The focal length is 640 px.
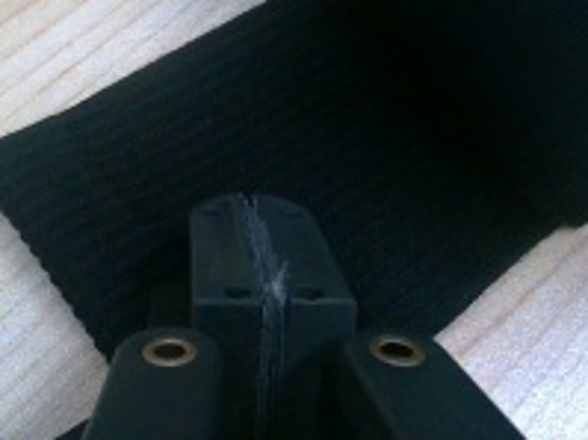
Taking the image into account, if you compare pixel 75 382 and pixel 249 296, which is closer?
pixel 249 296

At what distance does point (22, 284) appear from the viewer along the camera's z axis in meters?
0.11

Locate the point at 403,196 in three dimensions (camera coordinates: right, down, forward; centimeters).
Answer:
(1.7, -0.4, 10.6)

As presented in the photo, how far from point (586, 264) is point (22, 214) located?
0.10 m

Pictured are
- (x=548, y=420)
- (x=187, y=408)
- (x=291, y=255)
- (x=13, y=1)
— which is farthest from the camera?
(x=13, y=1)

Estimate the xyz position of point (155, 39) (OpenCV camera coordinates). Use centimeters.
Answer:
(-3.0, -3.8, 13.3)

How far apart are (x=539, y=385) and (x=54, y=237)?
8.2 centimetres

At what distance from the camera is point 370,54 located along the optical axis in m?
0.12

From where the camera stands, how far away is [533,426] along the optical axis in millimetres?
109

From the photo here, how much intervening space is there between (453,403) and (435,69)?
0.07m

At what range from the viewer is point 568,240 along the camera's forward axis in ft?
0.41

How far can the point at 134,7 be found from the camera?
0.14 m

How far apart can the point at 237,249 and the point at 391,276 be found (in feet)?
0.09

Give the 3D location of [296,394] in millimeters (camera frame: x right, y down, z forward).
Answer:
(0, 21, 76)

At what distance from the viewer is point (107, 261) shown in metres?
0.09

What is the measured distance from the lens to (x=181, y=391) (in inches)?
2.44

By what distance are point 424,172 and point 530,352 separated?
3.5cm

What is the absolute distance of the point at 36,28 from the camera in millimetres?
131

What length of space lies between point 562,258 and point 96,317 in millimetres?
83

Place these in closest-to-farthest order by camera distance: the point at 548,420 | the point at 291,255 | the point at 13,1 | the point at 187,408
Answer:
the point at 187,408 → the point at 291,255 → the point at 548,420 → the point at 13,1

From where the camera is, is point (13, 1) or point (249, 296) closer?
point (249, 296)

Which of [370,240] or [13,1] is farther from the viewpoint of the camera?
[13,1]

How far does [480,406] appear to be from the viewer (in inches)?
2.53
